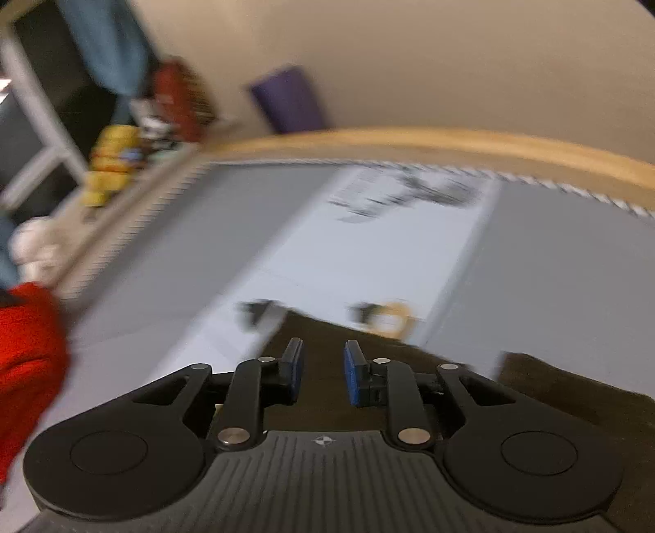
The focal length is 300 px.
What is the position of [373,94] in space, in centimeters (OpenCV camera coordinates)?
(16.2, -59.0, 85.1)

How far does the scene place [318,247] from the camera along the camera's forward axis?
50.8 centimetres

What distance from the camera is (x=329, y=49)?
2.621 feet

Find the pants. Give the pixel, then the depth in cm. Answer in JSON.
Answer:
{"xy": [328, 393], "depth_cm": 31.0}

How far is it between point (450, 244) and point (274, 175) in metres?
0.598

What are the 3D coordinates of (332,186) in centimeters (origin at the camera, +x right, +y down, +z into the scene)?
(1.9, -19.8, 64.4)

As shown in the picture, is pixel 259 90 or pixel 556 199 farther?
pixel 259 90

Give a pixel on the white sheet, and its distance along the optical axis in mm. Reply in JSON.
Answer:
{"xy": [368, 254], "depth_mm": 445}

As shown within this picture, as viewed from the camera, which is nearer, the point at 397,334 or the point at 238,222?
the point at 397,334

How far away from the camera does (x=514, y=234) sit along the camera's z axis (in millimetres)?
354

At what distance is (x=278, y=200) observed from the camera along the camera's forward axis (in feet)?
2.301

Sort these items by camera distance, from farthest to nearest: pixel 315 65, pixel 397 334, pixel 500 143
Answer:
1. pixel 315 65
2. pixel 500 143
3. pixel 397 334

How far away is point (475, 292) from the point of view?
1.067 feet

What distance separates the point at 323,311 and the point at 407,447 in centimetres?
35.1

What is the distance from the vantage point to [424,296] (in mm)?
353

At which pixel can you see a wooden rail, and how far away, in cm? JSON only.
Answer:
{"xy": [450, 144], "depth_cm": 48.1}

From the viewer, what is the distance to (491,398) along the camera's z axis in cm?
7.2

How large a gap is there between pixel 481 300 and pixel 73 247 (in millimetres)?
1371

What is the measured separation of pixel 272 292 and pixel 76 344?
2.346 ft

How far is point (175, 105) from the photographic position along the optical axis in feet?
3.389

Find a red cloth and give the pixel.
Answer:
(29,361)
